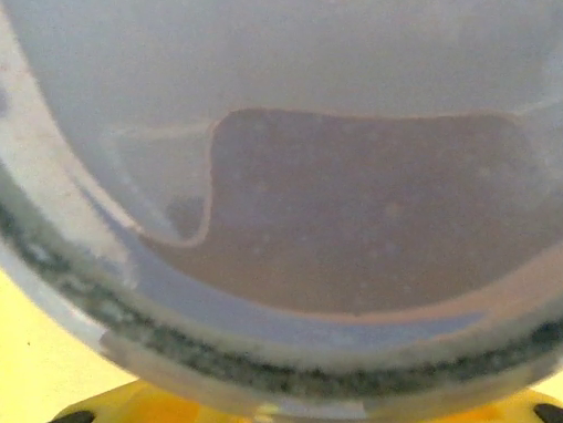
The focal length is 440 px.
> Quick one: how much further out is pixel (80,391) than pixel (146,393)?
approx. 85 mm
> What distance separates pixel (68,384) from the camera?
approx. 158 mm
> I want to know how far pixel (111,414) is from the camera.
approx. 65 mm
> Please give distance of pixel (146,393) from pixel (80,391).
approx. 104 mm
